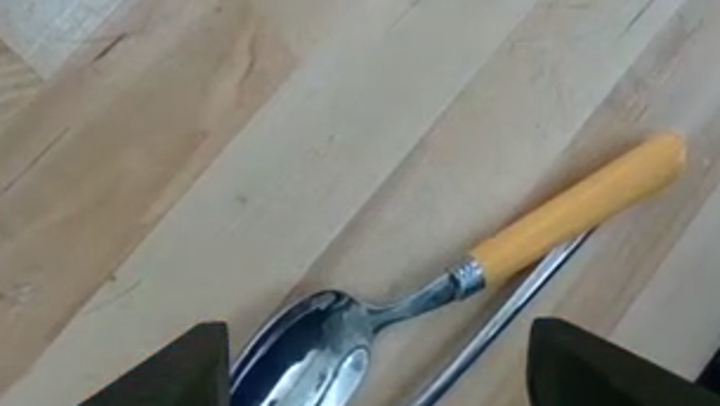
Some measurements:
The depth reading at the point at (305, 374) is 20.2 centimeters.
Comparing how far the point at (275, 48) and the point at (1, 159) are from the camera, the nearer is the point at (1, 159).
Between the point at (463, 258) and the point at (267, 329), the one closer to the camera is the point at (267, 329).
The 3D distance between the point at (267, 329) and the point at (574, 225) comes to 10.8 centimeters.
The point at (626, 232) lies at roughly 28.4 centimeters from the camera.
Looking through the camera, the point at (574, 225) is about 25.1 centimeters away.
